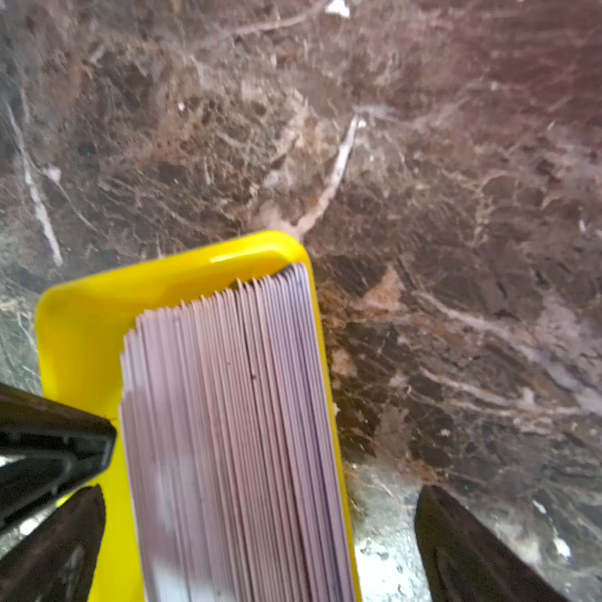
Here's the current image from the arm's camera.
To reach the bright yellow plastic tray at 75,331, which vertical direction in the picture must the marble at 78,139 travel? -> down
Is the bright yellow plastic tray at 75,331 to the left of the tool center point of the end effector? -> yep
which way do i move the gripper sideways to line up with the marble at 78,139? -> left
